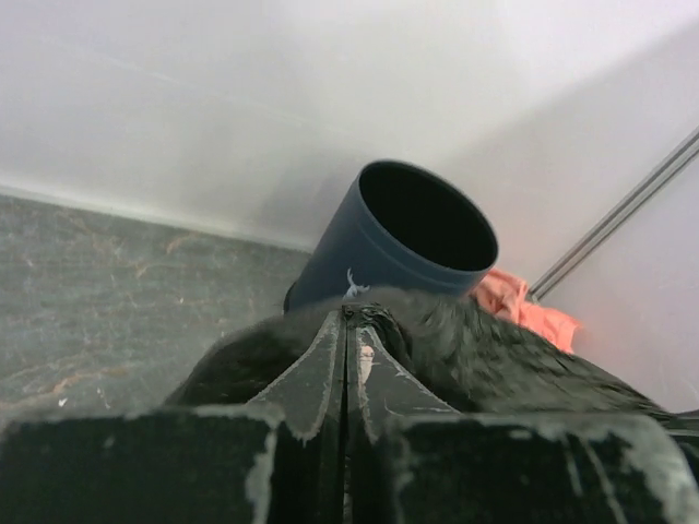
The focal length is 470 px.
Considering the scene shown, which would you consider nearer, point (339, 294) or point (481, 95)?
point (339, 294)

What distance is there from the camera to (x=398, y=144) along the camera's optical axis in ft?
2.555

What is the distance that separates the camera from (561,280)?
110.0 centimetres

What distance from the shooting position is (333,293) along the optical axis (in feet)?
2.097

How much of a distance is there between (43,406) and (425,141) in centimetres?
64.5

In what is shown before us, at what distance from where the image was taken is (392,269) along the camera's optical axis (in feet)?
1.879

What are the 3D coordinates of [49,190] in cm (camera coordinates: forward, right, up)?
(71.5, -45.5, 10.9)

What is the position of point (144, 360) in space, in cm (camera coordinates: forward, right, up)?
(60.5, -26.2, -12.7)

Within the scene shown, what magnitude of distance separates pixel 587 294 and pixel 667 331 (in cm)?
19.2

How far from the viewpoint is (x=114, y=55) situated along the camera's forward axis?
601mm

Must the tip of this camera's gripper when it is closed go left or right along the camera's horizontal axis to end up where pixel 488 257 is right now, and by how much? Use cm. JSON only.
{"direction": "right", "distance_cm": 19.2}

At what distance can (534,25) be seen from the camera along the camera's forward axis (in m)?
0.670

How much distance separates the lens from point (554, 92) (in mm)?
757

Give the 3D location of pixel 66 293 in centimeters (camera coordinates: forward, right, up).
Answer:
(62.2, -37.4, -4.1)

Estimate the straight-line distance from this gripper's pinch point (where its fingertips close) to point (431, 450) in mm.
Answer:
118

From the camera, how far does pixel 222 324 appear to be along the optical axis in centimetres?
69.1

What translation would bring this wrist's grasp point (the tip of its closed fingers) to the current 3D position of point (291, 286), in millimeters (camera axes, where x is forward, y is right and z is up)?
(649, -98, -22)

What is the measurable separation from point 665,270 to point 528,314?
0.876 ft

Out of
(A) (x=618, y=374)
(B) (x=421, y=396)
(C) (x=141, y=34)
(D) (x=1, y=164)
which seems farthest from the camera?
(A) (x=618, y=374)

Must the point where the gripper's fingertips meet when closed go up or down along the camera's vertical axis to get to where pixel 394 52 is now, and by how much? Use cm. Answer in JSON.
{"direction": "up", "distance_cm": 31.4}

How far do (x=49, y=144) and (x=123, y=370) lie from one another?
0.349 metres

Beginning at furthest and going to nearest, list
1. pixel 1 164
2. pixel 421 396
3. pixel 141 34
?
pixel 1 164 → pixel 141 34 → pixel 421 396

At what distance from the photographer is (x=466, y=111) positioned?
757mm

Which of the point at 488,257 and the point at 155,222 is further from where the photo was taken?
the point at 155,222

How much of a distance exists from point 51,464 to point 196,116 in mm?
716

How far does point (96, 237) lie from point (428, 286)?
49.4cm

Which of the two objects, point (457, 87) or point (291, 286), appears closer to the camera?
point (457, 87)
